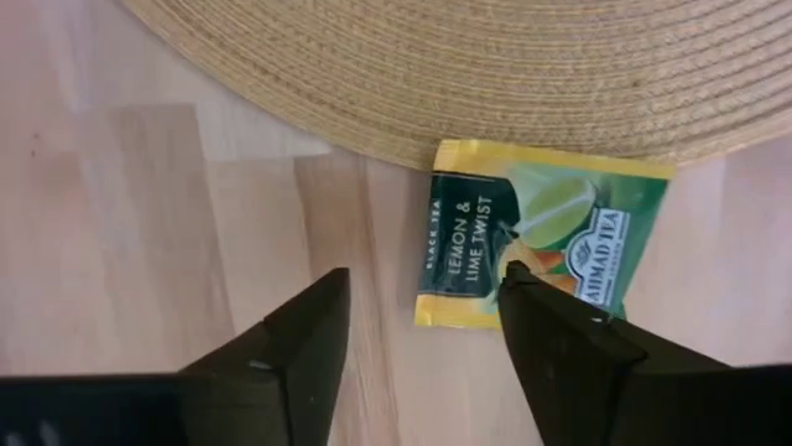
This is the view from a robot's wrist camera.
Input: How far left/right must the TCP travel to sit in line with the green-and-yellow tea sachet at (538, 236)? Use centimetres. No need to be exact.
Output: right by 4 cm
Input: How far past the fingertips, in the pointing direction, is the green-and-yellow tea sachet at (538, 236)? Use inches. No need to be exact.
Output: approx. 1 in
